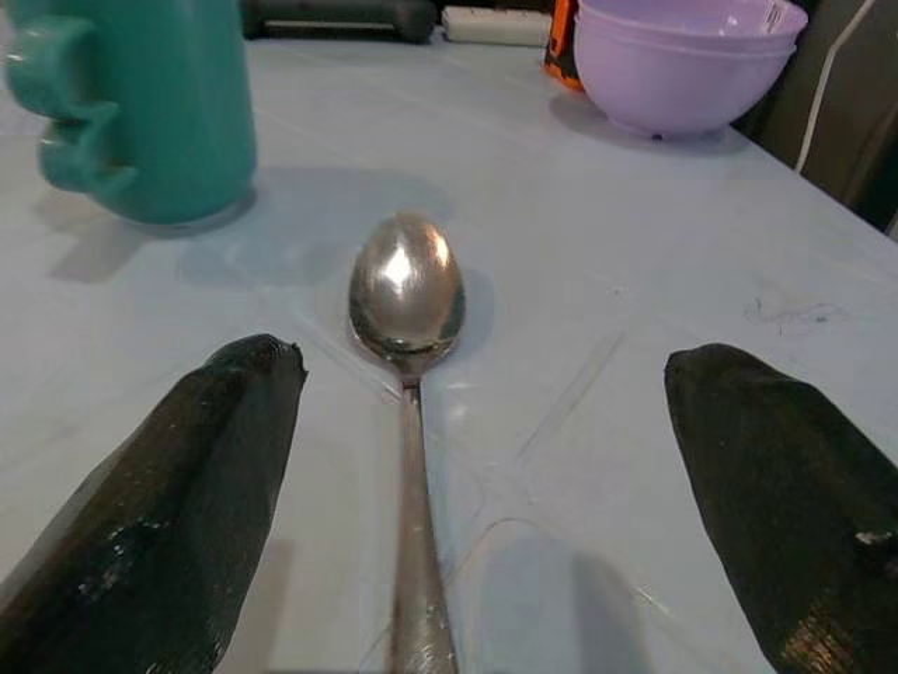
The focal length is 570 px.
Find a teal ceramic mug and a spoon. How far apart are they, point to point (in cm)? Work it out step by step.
Teal ceramic mug: at (138, 84), depth ≈ 19.7 cm
Spoon: at (407, 294), depth ≈ 18.6 cm
Offset across the image ≈ 12.0 cm
Depth offset = 19.7 - 18.6 = 1.1 cm
Straight-line distance = √(offset across the image² + depth offset²) = √(12.0² + 1.1²) = 12.1 cm
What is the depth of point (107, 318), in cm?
19.6
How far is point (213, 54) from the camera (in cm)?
21.0
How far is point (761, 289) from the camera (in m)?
0.246
